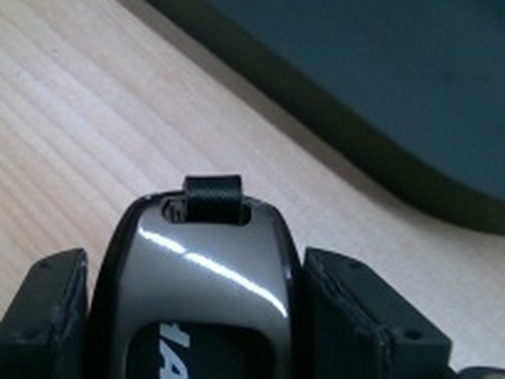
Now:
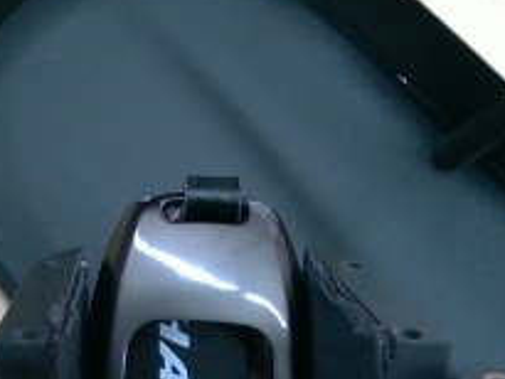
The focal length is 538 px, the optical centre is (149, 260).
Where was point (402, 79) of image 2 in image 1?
out of view
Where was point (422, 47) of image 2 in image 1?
out of view
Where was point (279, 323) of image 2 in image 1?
moved
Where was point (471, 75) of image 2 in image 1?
out of view
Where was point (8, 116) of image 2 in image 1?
out of view
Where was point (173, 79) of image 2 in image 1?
out of view
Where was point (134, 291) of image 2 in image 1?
moved
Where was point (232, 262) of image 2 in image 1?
moved
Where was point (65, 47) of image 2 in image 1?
out of view
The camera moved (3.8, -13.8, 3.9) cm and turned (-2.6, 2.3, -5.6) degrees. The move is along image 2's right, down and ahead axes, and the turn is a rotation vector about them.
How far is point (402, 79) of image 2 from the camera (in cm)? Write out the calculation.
In image 1: out of view, so can't triangulate
Estimated depth ≈ 19.0 cm
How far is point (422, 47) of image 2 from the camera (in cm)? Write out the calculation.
In image 1: out of view, so can't triangulate
Estimated depth ≈ 17.5 cm
